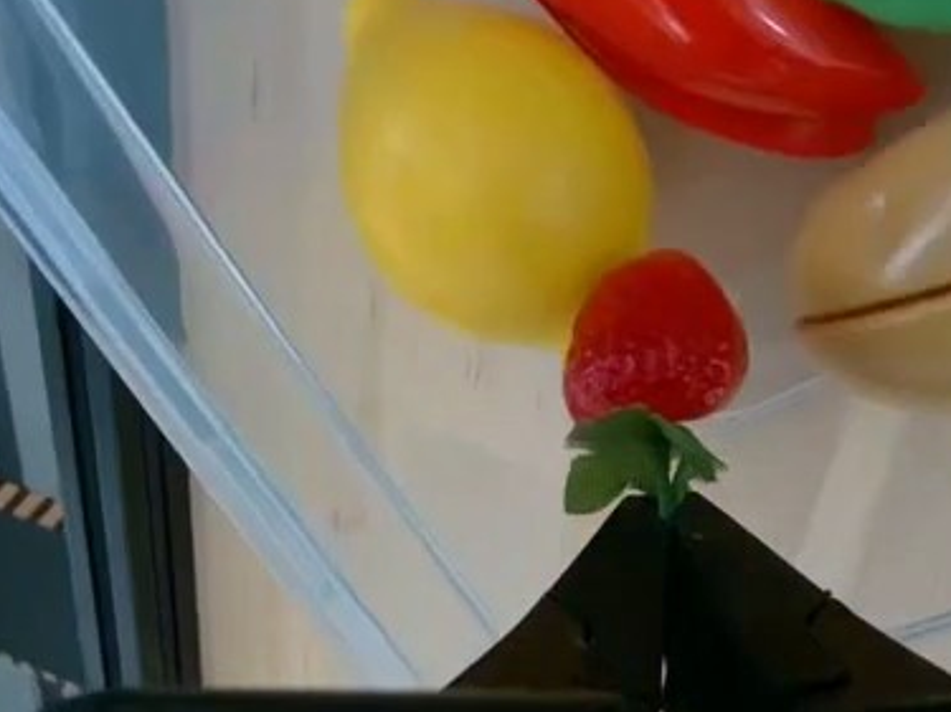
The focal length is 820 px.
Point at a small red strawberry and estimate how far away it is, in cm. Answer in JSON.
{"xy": [658, 356], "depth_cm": 10.4}
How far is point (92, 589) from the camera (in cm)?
21.7
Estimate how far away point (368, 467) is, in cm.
17.6
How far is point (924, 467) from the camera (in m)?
0.138
